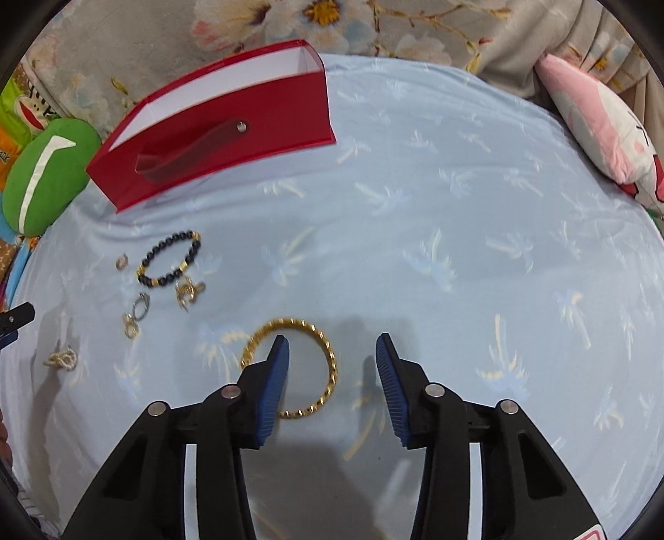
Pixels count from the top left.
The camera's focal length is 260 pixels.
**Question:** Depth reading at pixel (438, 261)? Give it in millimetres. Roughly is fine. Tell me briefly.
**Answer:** Close to 174 mm.

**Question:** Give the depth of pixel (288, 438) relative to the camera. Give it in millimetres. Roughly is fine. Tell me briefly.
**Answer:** 121 mm or so.

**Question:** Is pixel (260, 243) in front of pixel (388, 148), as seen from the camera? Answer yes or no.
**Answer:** yes

